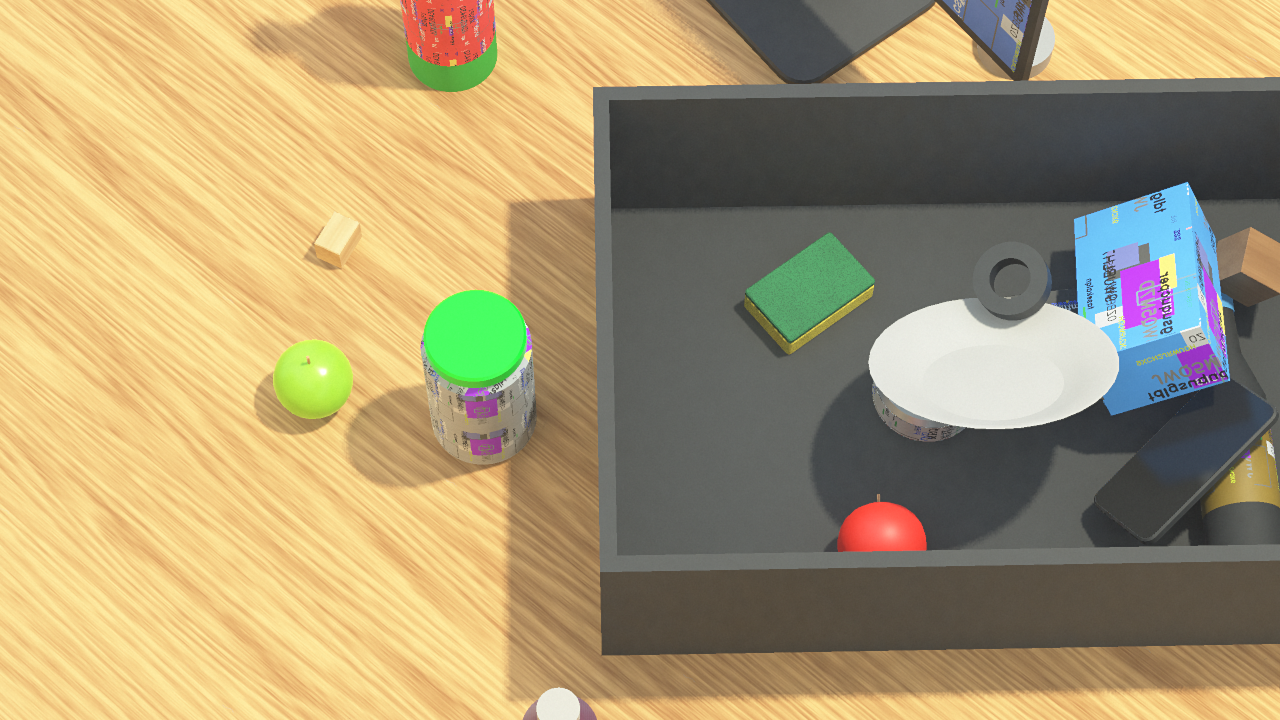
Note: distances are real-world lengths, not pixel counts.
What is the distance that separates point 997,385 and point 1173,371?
134 mm

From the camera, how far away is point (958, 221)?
214.1 cm

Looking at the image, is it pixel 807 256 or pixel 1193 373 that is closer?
pixel 1193 373

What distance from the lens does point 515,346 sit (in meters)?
1.92

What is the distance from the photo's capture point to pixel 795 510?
2025 millimetres

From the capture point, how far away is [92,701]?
1956 millimetres

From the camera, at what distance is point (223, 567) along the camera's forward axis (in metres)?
2.00

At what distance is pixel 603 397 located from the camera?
1.88 metres

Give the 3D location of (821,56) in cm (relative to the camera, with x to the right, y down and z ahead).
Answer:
(15.4, -25.7, 220.3)

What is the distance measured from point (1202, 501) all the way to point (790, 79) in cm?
50.1

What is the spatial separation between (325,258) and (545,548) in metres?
0.31

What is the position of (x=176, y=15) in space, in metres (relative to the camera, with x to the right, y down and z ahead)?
(-0.397, -0.295, 2.230)

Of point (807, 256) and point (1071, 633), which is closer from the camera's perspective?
point (1071, 633)

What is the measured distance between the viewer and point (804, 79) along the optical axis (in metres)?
2.19

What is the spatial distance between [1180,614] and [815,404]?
1.096 feet

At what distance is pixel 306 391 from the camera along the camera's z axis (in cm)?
201.5

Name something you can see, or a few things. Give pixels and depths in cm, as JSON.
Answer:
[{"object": "jar", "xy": [479, 377], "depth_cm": 191.2}, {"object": "phone", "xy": [1185, 459], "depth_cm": 197.7}]
